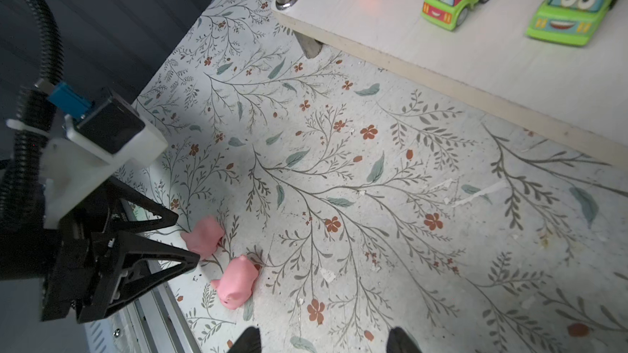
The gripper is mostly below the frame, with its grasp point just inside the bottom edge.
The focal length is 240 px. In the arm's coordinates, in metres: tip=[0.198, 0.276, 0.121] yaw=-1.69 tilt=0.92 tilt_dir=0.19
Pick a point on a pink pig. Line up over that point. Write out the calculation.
Pink pig: pixel (234, 286)
Where the gripper would land: (375, 324)
Gap right in the picture ≈ -0.123 m
Gap up in the picture ≈ 0.030 m
Picture right, in the arm's axes = (cos(yaw), sin(yaw)) = (cos(-1.69), sin(-1.69)) = (-0.119, -0.993)
Picture up, in the arm's axes = (-sin(yaw), cos(yaw)) = (0.993, -0.119)
Move = gap right × picture right + gap up × picture up = -0.123 × (-0.119, -0.993) + 0.030 × (0.993, -0.119) = (0.044, 0.119) m
New position = tip + move = (0.198, 0.276) + (0.044, 0.119) = (0.242, 0.395) m
Length of the move = √(0.044² + 0.119²) = 0.127 m
Lined up before moving (within 0.02 m)? 0.127 ≥ 0.02, so no
